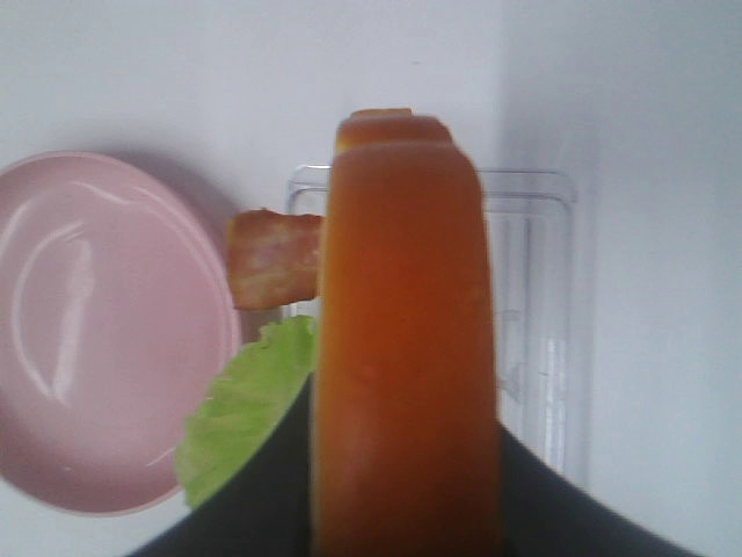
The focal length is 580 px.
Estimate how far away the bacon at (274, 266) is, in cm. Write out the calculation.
True size ≈ 4.2 cm
Edges: (274, 212), (274, 306)
Size in pixels = 306 − 212 = 94 px
Distance from the camera = focal length × true size / size in pixels = 580 × 4.2 / 94 = 25.9 cm
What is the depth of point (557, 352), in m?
0.301
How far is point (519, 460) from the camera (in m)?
0.081
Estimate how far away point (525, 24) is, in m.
0.297
